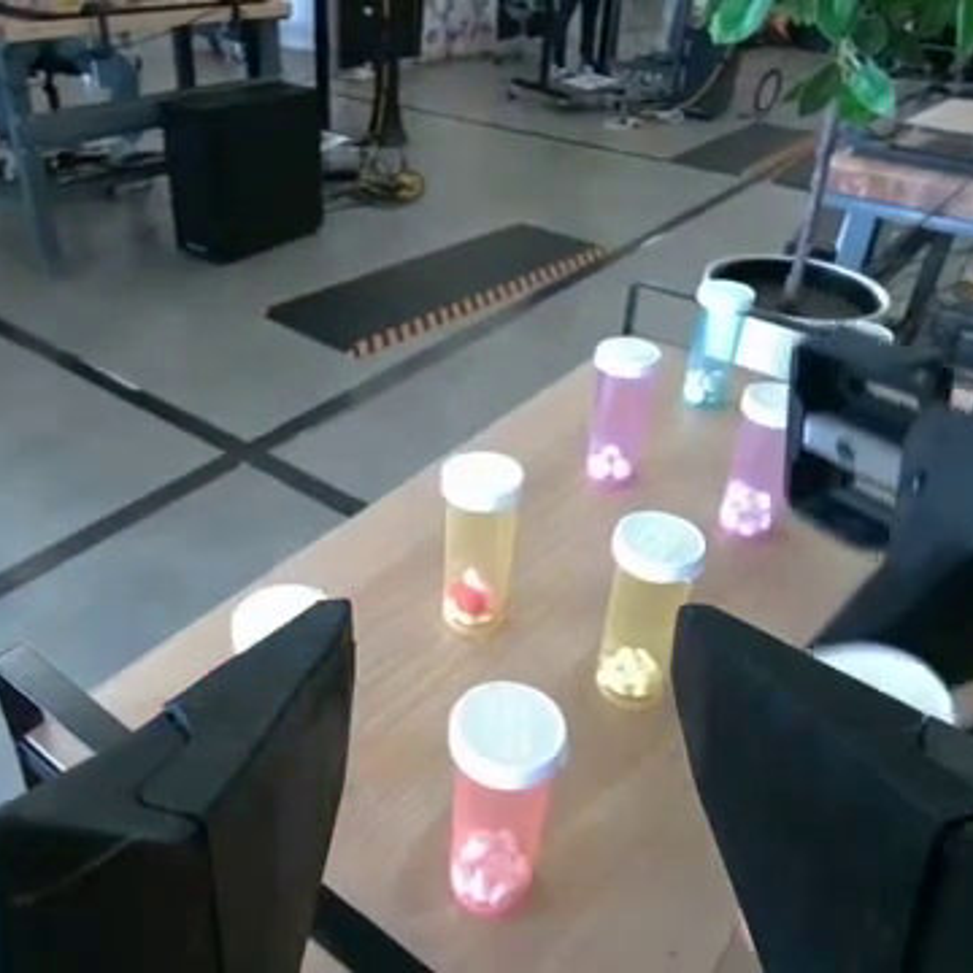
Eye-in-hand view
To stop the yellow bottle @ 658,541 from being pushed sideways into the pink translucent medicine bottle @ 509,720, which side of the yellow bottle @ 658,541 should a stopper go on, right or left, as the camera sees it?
left
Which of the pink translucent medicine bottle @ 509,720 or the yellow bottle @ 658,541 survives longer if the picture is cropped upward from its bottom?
the yellow bottle
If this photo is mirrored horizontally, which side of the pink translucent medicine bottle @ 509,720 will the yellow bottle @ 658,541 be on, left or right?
left
